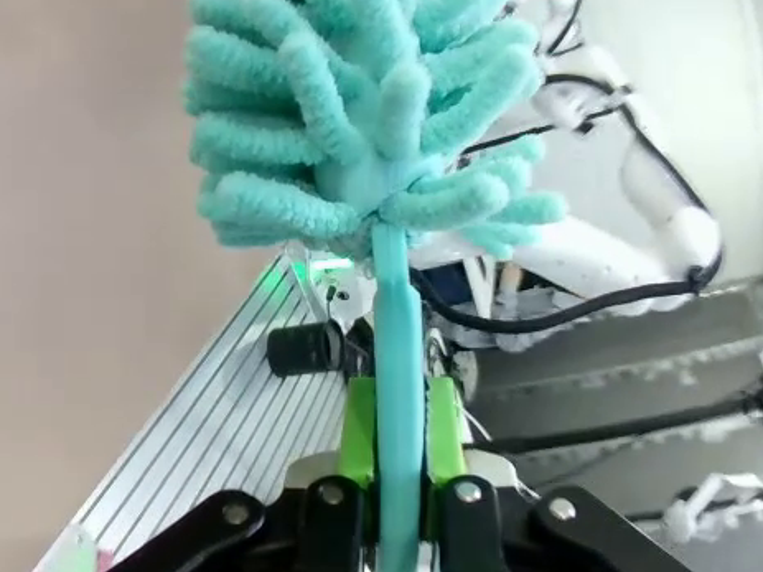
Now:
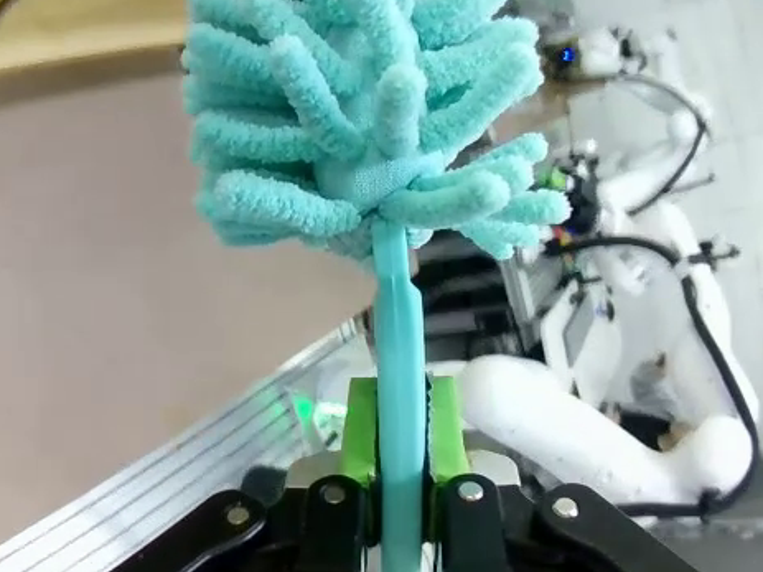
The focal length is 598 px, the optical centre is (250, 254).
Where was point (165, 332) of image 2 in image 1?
hidden
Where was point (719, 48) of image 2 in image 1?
out of view
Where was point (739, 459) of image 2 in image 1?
[710, 239]
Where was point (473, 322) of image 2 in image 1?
hidden
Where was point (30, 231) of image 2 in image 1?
[99, 69]
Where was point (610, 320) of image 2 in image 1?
hidden
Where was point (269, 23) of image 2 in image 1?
moved
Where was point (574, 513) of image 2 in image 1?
on the gripper
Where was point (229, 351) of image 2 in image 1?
hidden
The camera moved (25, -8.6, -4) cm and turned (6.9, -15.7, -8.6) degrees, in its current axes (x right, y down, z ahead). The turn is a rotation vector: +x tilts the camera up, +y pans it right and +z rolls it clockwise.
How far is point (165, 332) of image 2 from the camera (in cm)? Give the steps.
Same point in image 1: hidden, so can't triangulate
Estimated depth ≈ 66.9 cm
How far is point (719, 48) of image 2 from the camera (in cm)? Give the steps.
Same point in image 1: out of view, so can't triangulate
Estimated depth ≈ 235.7 cm
